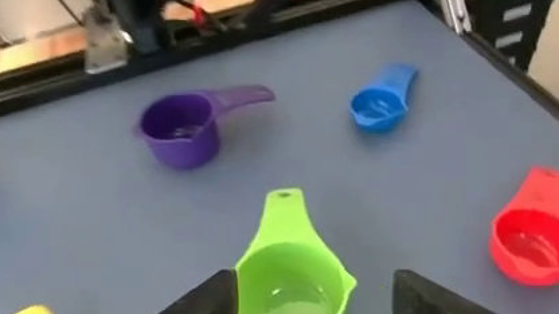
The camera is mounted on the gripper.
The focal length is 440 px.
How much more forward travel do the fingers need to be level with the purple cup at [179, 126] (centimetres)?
37.3 cm
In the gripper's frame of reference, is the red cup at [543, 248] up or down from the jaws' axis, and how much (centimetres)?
8.1 cm down
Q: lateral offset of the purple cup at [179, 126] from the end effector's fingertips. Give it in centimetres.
11.6 cm left
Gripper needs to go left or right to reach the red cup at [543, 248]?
right
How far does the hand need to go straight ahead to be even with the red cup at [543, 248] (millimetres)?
200 mm
